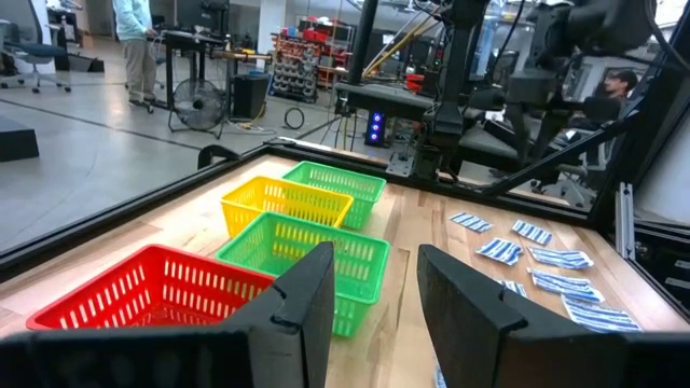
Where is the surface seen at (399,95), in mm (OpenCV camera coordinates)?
(160, -317, 1085)

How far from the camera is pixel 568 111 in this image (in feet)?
1.47

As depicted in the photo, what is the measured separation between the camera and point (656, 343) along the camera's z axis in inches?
1.41

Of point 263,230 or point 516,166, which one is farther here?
point 516,166

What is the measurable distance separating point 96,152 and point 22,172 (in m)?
0.50

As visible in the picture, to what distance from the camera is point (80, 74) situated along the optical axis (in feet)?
14.22

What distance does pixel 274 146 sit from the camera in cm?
84.4

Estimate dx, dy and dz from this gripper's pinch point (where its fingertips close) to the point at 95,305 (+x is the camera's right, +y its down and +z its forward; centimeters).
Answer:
(-20.7, 6.5, 16.0)

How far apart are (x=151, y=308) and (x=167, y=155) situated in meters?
2.69

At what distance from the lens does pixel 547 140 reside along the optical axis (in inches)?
18.89

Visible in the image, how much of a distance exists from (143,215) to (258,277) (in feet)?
0.92

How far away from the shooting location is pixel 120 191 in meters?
2.08

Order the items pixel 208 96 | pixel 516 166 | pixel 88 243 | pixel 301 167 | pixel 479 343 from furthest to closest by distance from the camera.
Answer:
1. pixel 208 96
2. pixel 516 166
3. pixel 301 167
4. pixel 88 243
5. pixel 479 343

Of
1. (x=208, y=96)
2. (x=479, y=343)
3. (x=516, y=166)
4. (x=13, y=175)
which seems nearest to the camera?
(x=479, y=343)

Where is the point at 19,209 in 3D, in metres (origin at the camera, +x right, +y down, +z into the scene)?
(-1.662, 0.062, 1.751)

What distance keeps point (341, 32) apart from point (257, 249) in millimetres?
3818

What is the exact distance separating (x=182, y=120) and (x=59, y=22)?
193.5cm

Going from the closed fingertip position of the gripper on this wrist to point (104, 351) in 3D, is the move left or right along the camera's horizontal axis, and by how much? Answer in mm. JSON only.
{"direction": "left", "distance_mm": 35}

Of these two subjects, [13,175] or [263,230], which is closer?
[263,230]

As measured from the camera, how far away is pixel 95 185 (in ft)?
6.87

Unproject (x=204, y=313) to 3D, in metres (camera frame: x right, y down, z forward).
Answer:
(-0.135, 0.109, 0.327)

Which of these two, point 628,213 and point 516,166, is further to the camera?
point 516,166

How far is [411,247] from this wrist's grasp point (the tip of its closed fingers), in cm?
42.9

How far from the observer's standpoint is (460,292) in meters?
0.07

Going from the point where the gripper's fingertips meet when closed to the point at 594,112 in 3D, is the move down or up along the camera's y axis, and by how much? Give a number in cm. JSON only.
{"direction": "up", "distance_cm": 12.4}

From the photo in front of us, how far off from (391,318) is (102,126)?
3498mm

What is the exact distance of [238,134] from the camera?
3372mm
